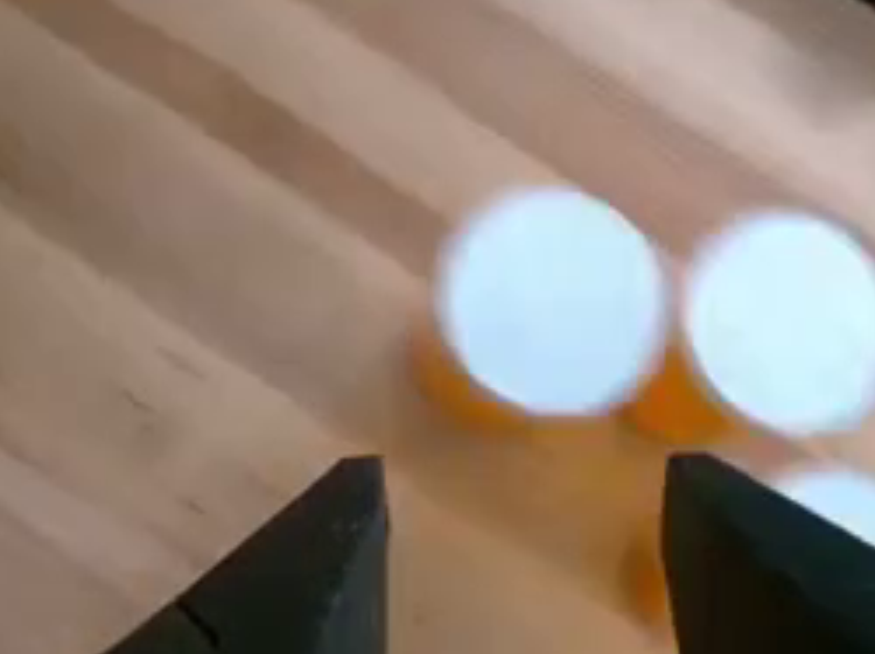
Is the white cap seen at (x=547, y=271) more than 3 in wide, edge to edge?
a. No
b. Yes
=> a.
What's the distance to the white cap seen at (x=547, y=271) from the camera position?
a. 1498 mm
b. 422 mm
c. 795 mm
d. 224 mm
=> d.
